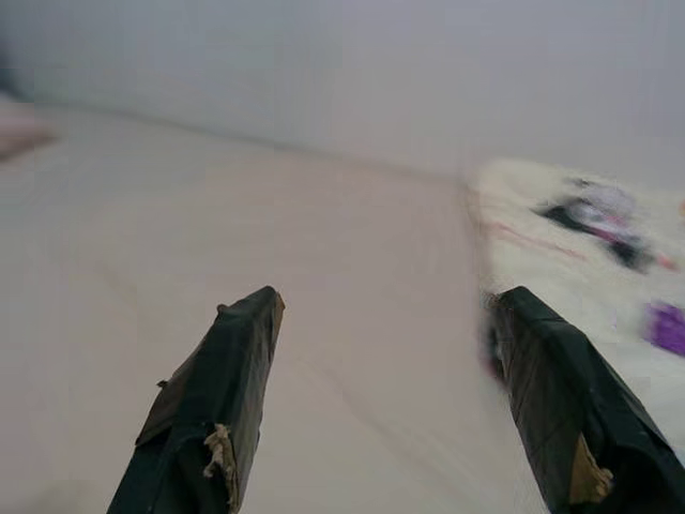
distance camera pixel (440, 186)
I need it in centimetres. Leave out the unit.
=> 92
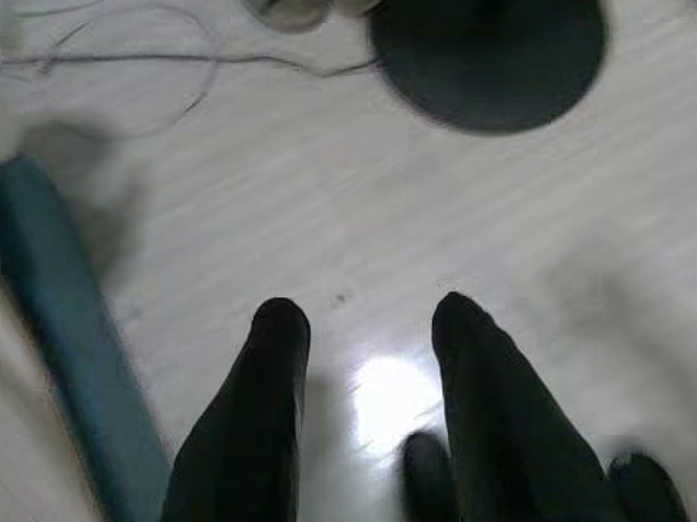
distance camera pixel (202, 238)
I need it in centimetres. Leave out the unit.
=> 72
